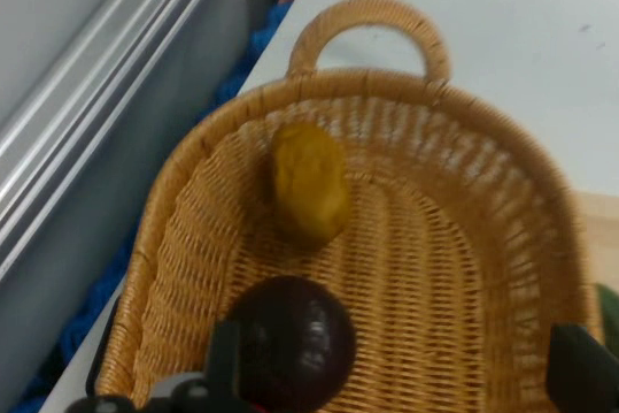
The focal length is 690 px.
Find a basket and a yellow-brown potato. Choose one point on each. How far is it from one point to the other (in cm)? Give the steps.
Basket: at (456, 262), depth: about 47.3 cm
Yellow-brown potato: at (309, 161), depth: about 45.3 cm
Difference across the image: about 12.1 cm
Depth difference = 47.3 - 45.3 = 2.0 cm
Total distance = sqrt(difference across the image^2 + depth difference^2) = sqrt(12.1^2 + 2.0^2) = 12.3 cm
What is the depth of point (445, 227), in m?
0.489
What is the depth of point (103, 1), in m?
0.569
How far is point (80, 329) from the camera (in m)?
0.730
